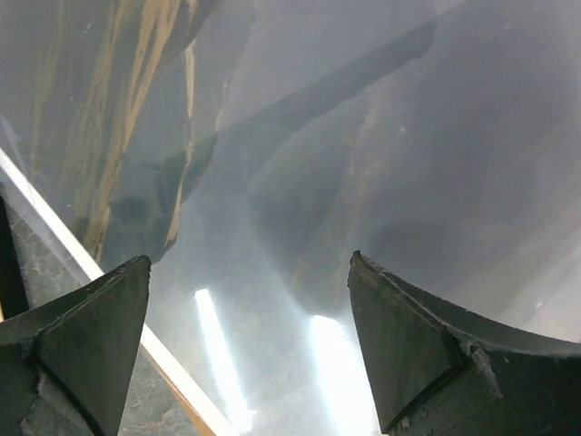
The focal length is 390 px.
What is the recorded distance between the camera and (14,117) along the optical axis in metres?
0.269

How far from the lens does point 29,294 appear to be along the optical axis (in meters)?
0.285

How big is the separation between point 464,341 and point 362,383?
10.6 centimetres

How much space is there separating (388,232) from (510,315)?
0.164 ft

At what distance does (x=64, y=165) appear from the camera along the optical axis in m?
0.247

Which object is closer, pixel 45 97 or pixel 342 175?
pixel 342 175

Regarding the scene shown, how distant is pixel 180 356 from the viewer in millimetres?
210

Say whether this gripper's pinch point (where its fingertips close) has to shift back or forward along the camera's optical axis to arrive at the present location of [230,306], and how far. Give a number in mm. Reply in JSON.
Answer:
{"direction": "forward", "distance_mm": 45}

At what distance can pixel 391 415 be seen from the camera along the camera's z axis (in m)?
0.106

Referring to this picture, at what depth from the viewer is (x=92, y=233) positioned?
0.238 metres

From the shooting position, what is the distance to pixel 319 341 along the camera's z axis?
0.174 m

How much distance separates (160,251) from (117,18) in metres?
0.136

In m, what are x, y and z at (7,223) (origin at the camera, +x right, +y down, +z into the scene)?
(-0.226, 0.005, 0.291)

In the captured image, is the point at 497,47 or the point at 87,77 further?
the point at 87,77

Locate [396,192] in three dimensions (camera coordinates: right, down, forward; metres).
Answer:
(0.040, -0.010, 0.157)

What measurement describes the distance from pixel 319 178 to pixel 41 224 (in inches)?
8.45

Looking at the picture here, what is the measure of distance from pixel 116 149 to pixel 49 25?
0.106 metres

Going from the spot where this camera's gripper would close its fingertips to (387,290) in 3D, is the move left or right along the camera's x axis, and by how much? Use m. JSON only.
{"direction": "right", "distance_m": 0.042}

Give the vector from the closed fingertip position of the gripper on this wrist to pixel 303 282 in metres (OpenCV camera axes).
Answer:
(0.022, 0.011, 0.027)

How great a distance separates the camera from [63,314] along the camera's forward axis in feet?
0.274

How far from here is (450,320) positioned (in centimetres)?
8.8

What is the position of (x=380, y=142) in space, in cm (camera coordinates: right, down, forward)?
(3.5, -3.0, 15.7)

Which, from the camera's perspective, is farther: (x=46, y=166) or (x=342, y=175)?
(x=46, y=166)

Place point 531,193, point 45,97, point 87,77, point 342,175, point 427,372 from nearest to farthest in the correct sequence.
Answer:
1. point 427,372
2. point 531,193
3. point 342,175
4. point 87,77
5. point 45,97

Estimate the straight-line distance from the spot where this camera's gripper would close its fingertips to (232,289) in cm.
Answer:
4.9

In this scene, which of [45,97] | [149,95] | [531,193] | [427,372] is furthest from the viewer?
[45,97]

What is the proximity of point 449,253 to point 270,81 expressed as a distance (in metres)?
0.104
